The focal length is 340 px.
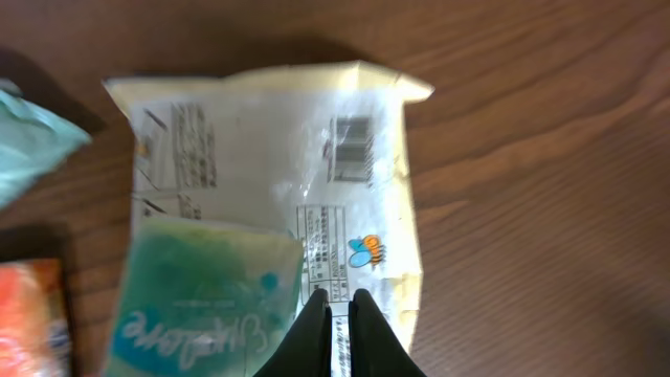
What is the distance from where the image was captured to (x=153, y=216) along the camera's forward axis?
116 mm

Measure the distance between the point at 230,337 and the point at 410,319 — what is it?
7.2 cm

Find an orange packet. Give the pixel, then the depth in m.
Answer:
(31, 313), 0.127 m

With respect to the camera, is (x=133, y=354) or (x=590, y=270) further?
(x=590, y=270)

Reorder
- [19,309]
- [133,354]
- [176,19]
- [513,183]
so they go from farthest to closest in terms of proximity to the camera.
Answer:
[513,183] → [176,19] → [19,309] → [133,354]

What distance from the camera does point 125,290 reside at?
0.094 m

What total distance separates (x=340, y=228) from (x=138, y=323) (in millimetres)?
73

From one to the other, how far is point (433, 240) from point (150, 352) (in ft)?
0.452

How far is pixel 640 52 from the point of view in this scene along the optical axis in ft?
0.706

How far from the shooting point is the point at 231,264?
0.342 ft

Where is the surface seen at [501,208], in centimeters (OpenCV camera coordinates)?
(9.2, 1.1, 19.0)

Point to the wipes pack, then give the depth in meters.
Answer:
(271,179), 0.125 meters

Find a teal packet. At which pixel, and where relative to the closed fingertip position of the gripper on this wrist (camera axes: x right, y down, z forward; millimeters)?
(26, 147), offset (-120, -50, 36)

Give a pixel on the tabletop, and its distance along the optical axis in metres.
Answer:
(523,209), 0.192 metres

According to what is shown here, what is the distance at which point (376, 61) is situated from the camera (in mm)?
185

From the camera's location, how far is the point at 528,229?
19.2cm

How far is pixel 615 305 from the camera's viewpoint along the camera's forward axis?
7.76 inches

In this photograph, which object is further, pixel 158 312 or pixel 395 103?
pixel 395 103

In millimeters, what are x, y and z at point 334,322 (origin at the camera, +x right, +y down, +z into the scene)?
(-1, 52, 132)

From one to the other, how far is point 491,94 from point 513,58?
0.092 ft

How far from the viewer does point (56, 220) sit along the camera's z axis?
0.153m
